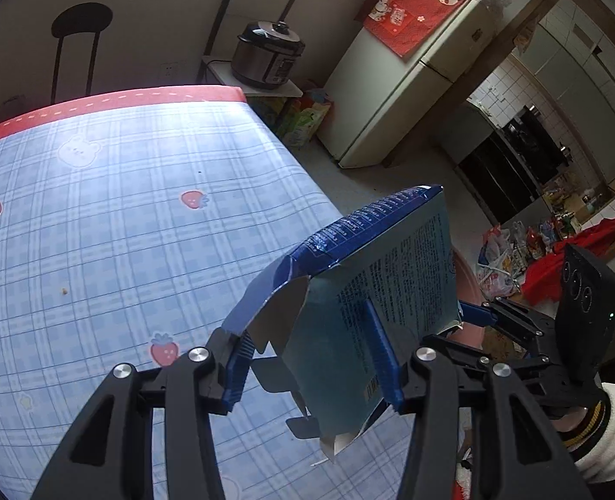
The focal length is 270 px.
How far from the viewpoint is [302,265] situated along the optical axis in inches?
4.29

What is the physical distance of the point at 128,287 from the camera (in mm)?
188

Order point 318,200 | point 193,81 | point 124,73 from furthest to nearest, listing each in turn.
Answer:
1. point 193,81
2. point 124,73
3. point 318,200

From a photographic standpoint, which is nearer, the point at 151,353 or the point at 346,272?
the point at 346,272

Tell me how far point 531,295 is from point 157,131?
2097 millimetres

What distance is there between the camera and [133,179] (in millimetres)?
230

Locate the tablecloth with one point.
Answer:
(109, 239)

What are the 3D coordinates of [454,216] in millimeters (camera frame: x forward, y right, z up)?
(2114, 1318, 289)

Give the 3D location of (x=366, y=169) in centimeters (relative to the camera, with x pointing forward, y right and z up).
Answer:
(176.4, 41.4, 56.2)

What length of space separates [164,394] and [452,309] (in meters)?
0.202

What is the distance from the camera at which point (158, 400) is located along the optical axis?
0.067m

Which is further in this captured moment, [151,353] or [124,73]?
[124,73]

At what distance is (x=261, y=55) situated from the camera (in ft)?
2.565

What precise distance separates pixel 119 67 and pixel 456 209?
106.55 inches

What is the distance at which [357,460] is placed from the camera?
0.196 metres

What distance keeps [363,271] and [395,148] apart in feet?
6.243

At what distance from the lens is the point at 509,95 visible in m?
2.151

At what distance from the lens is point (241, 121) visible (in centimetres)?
34.0
